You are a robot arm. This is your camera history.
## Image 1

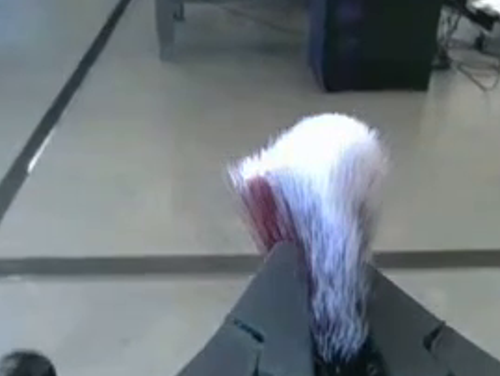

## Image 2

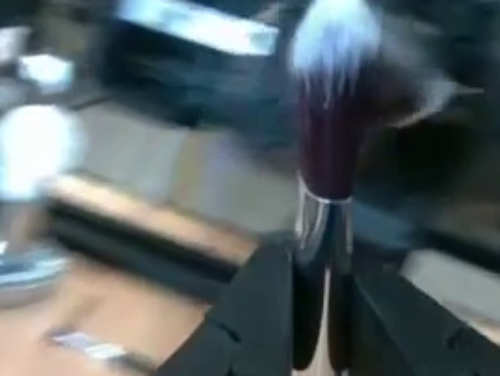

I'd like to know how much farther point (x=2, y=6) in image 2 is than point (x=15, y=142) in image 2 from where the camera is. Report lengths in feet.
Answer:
Point (x=2, y=6) in image 2 is 9.6 ft farther back.
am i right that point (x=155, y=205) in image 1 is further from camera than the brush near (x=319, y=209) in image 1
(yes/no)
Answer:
Yes.
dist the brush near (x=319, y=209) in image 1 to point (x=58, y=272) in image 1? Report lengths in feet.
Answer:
My estimate is 5.0 ft.
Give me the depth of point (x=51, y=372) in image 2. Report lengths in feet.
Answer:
1.4 ft from the camera.
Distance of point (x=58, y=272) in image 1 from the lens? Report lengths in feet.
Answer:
I'd estimate 5.1 ft.
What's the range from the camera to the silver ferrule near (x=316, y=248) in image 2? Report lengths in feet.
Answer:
It's about 0.3 ft away.
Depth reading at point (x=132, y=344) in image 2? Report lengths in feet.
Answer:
Point (x=132, y=344) in image 2 sits about 1.6 ft away.
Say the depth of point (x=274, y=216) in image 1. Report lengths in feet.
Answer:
0.4 ft or so.
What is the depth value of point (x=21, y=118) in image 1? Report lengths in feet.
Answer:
7.3 ft or so.
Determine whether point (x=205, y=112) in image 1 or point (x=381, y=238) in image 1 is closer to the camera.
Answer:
Point (x=381, y=238) in image 1 is nearer the lens.
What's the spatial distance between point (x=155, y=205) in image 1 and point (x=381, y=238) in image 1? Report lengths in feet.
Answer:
Around 2.1 ft, point to point.
